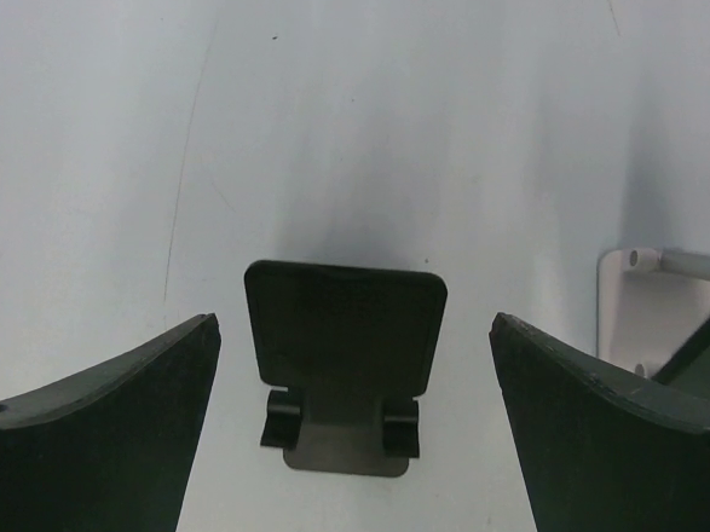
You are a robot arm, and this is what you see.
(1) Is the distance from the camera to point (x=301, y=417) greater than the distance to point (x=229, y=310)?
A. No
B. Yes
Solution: A. No
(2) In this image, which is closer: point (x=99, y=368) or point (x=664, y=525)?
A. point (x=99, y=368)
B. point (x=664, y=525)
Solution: B. point (x=664, y=525)
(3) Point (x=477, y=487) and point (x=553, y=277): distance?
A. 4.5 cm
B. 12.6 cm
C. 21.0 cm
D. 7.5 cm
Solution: B. 12.6 cm
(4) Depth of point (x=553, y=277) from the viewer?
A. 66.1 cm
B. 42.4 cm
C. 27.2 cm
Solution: C. 27.2 cm
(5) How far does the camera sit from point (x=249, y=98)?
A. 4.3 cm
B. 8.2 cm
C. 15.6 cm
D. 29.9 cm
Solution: D. 29.9 cm
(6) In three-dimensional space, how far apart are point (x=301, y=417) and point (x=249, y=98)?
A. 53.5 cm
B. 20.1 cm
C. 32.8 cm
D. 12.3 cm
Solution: B. 20.1 cm
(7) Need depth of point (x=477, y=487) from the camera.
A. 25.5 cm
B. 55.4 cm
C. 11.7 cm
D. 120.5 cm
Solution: A. 25.5 cm
